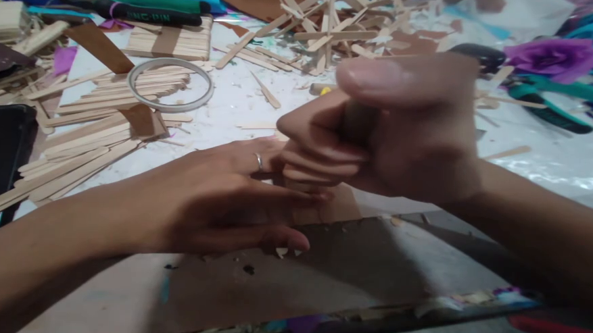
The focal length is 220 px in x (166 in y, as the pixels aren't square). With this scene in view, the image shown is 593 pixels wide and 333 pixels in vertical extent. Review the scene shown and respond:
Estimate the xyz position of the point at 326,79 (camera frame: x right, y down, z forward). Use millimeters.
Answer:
(37, -144, 260)

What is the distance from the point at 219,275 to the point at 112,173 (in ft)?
0.47

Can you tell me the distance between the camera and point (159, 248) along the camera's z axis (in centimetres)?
12.3

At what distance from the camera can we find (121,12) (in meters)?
0.19

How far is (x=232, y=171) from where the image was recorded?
0.449 ft

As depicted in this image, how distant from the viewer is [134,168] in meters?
0.17

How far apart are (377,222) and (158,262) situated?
0.597 feet

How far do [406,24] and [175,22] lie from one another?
30.0cm

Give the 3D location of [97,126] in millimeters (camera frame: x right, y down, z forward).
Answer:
(-183, -48, 169)

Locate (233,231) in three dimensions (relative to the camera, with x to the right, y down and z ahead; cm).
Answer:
(-3.9, 5.3, 13.5)

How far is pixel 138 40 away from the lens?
20.2cm

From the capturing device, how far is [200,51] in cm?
21.9

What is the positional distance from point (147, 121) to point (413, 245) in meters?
0.27

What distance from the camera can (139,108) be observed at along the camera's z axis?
0.17 meters

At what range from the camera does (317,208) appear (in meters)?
0.18

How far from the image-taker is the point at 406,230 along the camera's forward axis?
0.698 feet

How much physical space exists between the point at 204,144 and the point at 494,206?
0.20m
